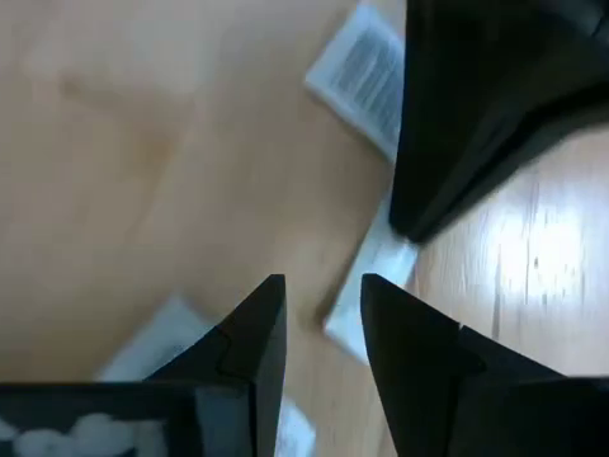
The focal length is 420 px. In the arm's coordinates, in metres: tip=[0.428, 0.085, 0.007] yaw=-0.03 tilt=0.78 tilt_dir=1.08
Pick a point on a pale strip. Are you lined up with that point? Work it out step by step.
Pale strip: at (349, 312)
Spot straight below the gripper: (309, 305)
Offset right in the picture ~ 0.013 m
Offset up in the picture ~ -0.001 m
Picture right, in the arm's axes = (cos(yaw), sin(yaw)) = (cos(-0.03), sin(-0.03)) = (1.000, -0.030)
Picture up, in the arm's axes = (-sin(yaw), cos(yaw)) = (0.030, 1.000)
Move = offset right * picture right + offset up * picture up = 0.013 * (1.000, -0.030) + (-0.001) * (0.030, 1.000) = (0.013, -0.001) m
Goal = tip + move = (0.428, 0.085) + (0.013, -0.001) = (0.441, 0.084) m
Length of the move = sqrt(0.013**2 + (-0.001)**2) = 0.013 m
Lined up (within 0.02 m)? 0.013 < 0.02, so yes
